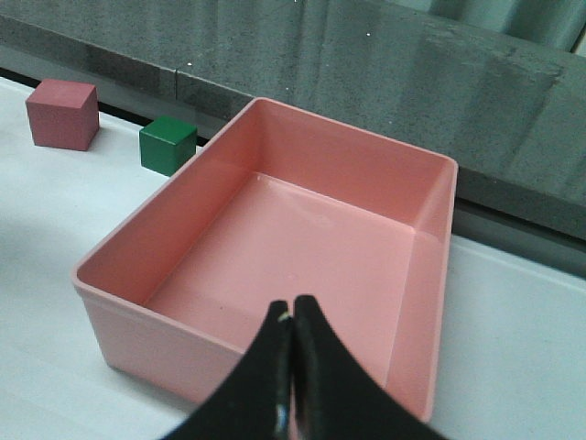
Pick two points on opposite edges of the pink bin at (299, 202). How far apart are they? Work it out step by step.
True size ≈ 25.8 cm
Edges: (106, 237), (445, 272)
Size in the image = √((445 − 106)² + (272 − 237)²) = 341 px
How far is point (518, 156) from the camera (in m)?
0.549
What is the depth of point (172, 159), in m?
0.527
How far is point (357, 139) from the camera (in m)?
0.509
